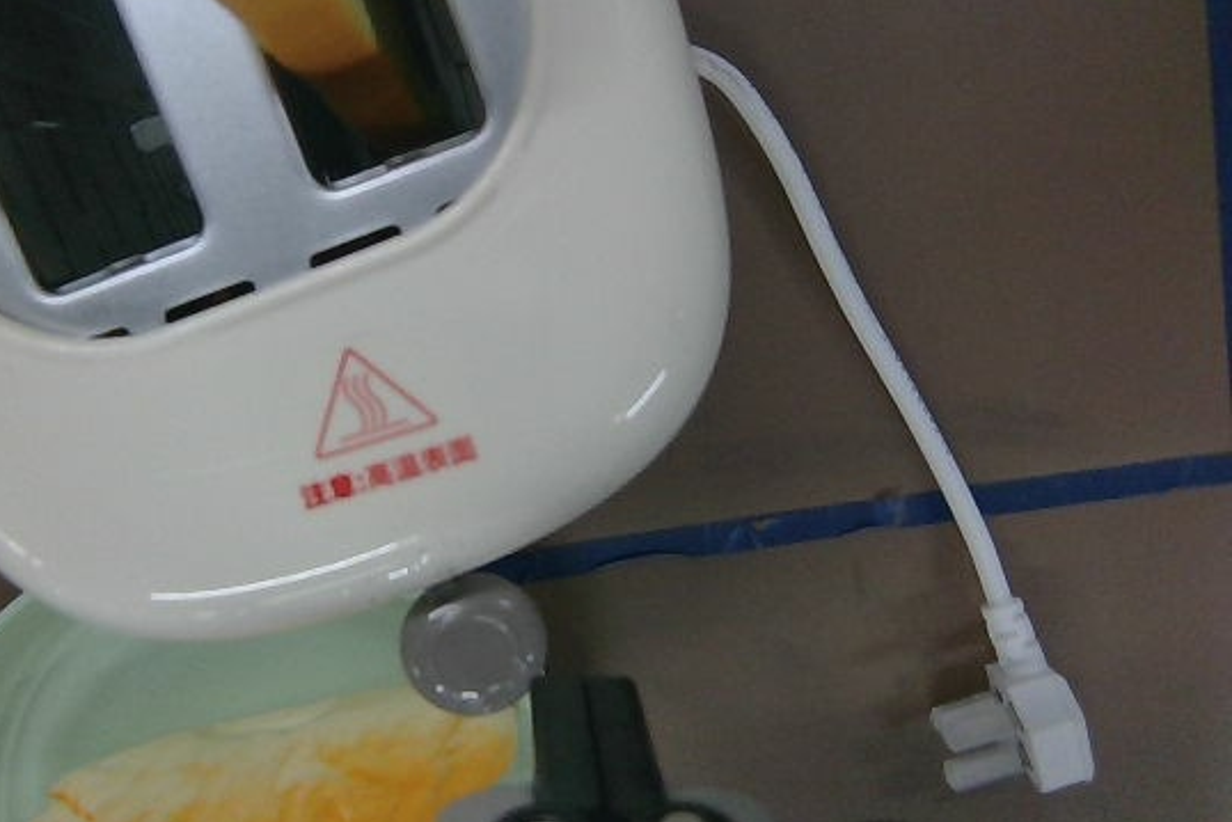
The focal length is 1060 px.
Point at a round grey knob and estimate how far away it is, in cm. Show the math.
Pixel: (470, 633)
Edge pixels: (408, 670), (541, 620)
Apparent size = √((541 − 408)² + (670 − 620)²) = 142 px
True size ≈ 2.3 cm
Depth = focal length × true size / apparent size = 1060 × 2.3 / 142 = 17.2 cm
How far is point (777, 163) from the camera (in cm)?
28.9
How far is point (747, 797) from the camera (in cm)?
31.7
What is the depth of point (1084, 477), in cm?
30.4
